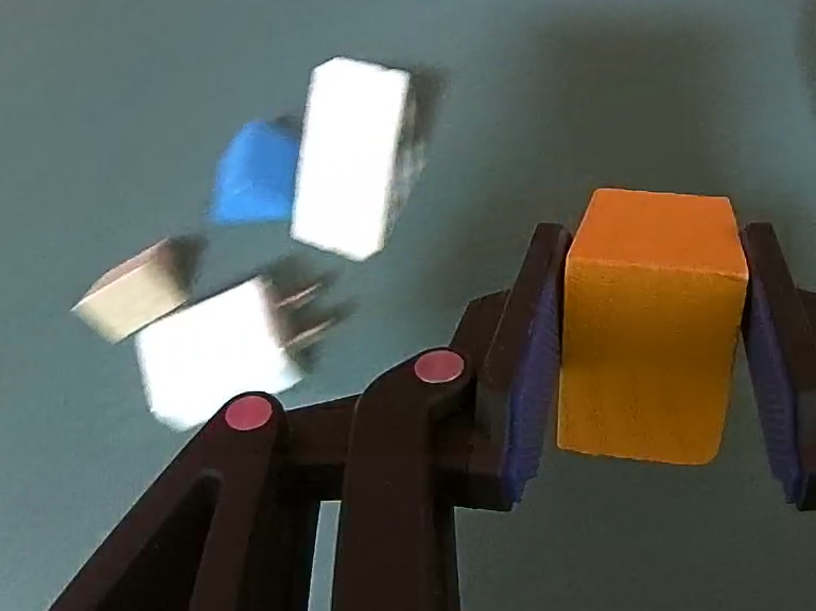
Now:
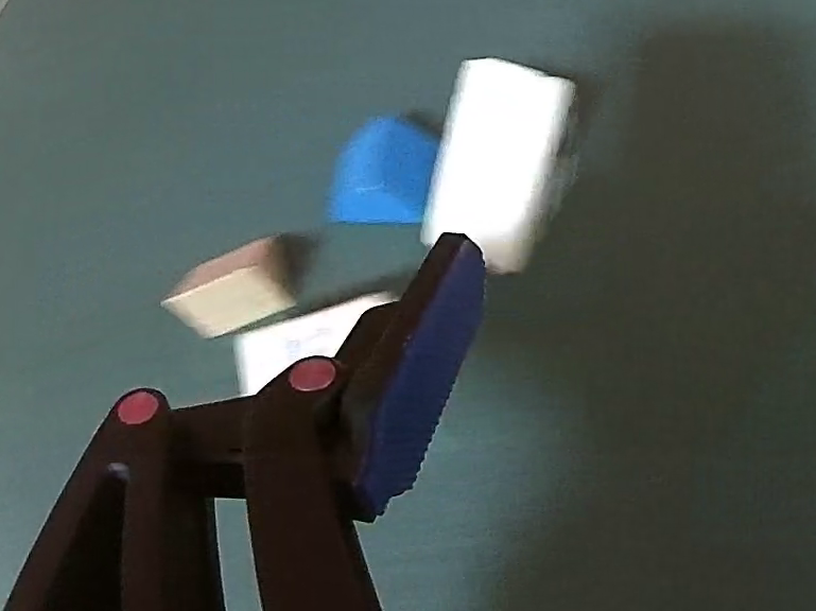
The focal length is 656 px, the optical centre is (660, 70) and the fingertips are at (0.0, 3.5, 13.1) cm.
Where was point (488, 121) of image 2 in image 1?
[342, 117]
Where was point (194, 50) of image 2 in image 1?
[89, 76]
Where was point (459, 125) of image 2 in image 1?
[312, 123]
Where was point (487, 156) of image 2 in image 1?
[344, 151]
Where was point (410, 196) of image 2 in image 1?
[277, 194]
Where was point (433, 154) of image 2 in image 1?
[296, 153]
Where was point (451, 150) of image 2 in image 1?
[307, 147]
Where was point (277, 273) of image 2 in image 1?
[171, 273]
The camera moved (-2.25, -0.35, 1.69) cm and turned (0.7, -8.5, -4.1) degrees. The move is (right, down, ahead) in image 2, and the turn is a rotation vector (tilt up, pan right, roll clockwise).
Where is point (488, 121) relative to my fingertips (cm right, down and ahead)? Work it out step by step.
In image 1: (342, 117)
Lens distortion: too large to triangulate
Depth by eye ≈ 18.1 cm
Right of the camera ≈ -4.9 cm
Down from the camera ≈ 1.4 cm
From the fingertips = (right, down, depth) - fingertips = (-4.9, 1.4, 18.1) - (0.0, 3.5, 13.1) = (-4.9, -2.1, 5.0) cm
Between the fingers? no
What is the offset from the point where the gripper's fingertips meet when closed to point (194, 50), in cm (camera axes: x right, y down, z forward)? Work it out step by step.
In image 1: (89, 76)
Lens distortion: too large to triangulate
Depth by eye ≈ 23.7 cm
Right of the camera ≈ -20.6 cm
Down from the camera ≈ -0.9 cm
From the fingertips = (right, down, depth) - fingertips = (-20.6, -0.9, 23.7) - (0.0, 3.5, 13.1) = (-20.6, -4.4, 10.6) cm
Between the fingers? no
